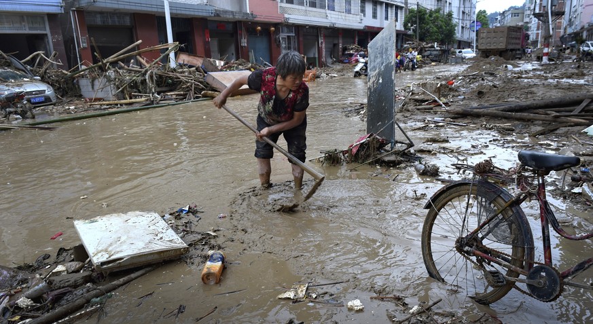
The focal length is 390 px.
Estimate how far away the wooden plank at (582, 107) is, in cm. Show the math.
Edge pixels: (574, 114), (590, 98)
Real size ≈ 36.6 cm
Size in pixels = √((590 - 574)² + (114 - 98)²) = 23 px
Depth = focal length × real size / size in pixels = 390 × 36.6 / 23 = 620.6 cm
